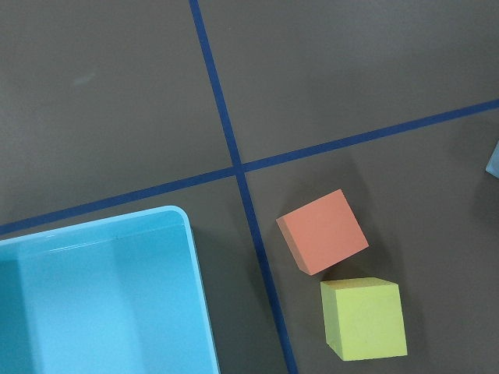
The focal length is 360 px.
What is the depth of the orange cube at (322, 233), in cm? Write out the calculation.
Actual span ≈ 5.9 cm
Endpoints: (308, 204), (336, 261)
Span in the image = sqrt((336 - 308)^2 + (261 - 204)^2) = 64 px
Depth = focal length * actual span / span in the image = 360 * 5.9 / 64 = 33.2 cm
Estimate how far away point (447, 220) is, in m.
0.407
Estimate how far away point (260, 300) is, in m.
0.387
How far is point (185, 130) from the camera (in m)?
0.404
